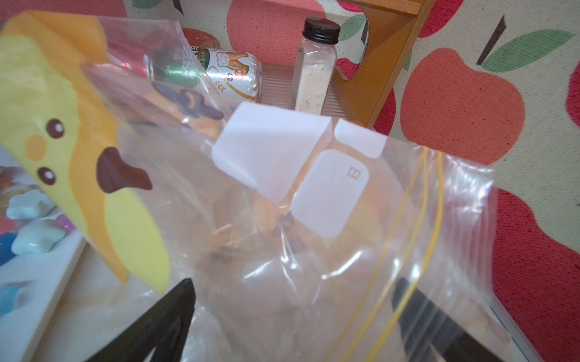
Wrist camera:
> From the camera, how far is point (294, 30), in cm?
The camera is 39.4 centimeters from point (294, 30).
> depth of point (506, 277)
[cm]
Approximately 23.4 centimeters.
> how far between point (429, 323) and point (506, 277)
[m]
Best guess: 0.262 meters.
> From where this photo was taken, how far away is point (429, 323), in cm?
Close to 7.3 centimeters.
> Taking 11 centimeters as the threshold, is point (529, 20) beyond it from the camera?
yes
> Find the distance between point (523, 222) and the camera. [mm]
219 millimeters, roughly.
